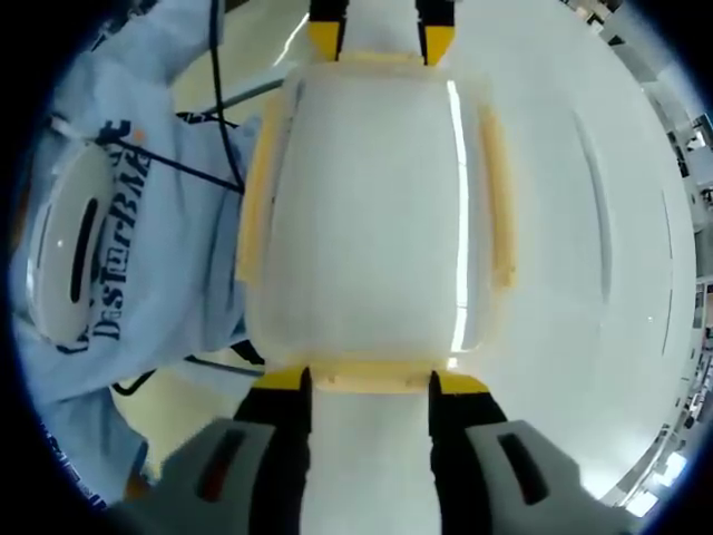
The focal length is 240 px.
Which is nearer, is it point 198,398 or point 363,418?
point 363,418

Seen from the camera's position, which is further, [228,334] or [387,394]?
[228,334]

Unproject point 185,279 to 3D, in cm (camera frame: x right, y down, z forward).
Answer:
(-18.6, 1.0, 18.2)

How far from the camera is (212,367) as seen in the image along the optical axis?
29.3 centimetres

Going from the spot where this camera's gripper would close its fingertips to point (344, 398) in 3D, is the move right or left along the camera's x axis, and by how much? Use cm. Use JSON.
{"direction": "left", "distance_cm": 2.6}

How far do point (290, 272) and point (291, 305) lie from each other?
0.063 ft

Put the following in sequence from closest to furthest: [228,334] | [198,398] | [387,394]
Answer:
[387,394] < [228,334] < [198,398]

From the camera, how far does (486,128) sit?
0.130 meters

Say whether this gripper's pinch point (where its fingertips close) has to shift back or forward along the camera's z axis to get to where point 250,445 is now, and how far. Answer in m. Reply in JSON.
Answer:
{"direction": "back", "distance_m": 0.082}

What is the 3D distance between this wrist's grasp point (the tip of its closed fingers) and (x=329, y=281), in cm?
6.0

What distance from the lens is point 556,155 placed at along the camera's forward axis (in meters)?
0.130

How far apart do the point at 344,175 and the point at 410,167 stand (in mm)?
39

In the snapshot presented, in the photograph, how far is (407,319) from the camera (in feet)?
0.415

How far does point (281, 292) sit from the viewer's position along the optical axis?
128mm

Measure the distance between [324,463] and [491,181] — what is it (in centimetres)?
21.7

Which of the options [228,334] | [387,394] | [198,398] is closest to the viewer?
[387,394]

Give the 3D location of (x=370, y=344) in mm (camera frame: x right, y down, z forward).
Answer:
(0, 42, 126)

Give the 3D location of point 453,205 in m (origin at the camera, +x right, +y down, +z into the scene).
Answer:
(0.049, -0.038, 0.128)

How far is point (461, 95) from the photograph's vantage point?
0.451 ft

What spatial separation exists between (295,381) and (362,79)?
201 mm

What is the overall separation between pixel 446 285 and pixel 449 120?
111 mm

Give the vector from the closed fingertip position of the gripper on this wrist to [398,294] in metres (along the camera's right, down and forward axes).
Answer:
(0.004, -0.042, 0.000)

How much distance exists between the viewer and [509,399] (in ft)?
0.398

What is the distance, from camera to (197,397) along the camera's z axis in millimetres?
758

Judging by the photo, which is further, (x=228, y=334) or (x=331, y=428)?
(x=228, y=334)

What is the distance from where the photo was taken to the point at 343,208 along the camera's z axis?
0.420 feet

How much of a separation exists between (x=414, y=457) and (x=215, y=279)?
0.261 m
